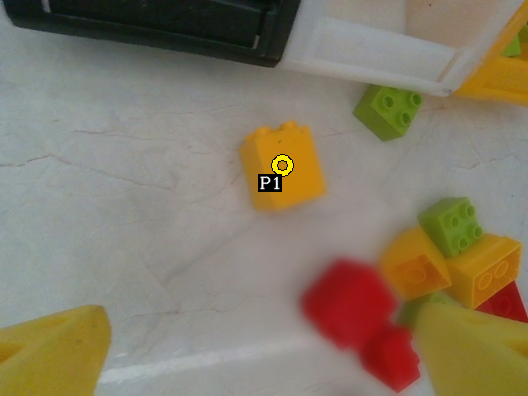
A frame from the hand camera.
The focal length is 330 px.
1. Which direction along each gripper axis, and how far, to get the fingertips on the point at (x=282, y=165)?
right 1.1 centimeters; up 1.5 centimeters; forward 8.8 centimeters
